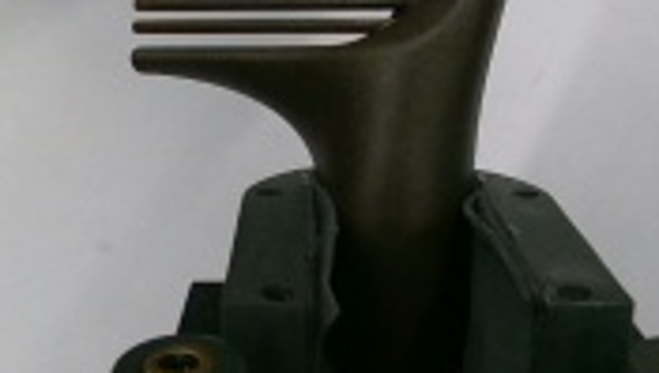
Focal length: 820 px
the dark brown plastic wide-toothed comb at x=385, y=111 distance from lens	3.7 in
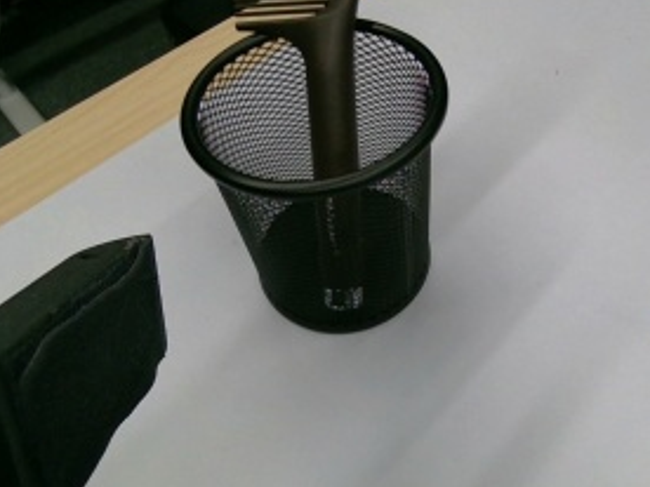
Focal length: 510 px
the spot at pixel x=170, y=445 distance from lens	8.2 in
